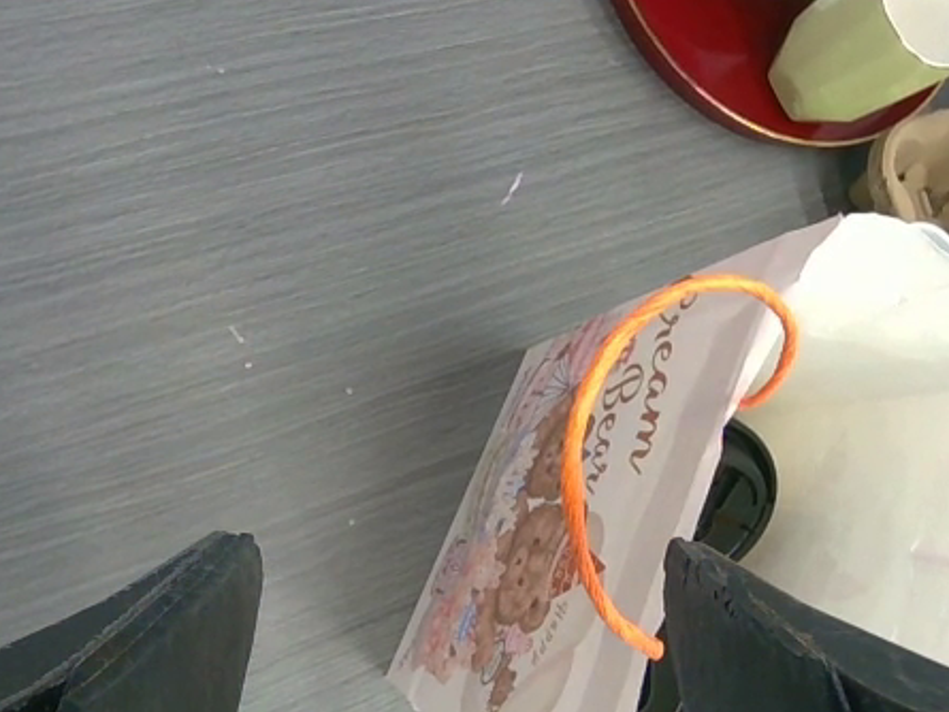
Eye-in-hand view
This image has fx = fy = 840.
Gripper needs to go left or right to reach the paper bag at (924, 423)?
right
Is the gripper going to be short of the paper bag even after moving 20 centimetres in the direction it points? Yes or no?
no
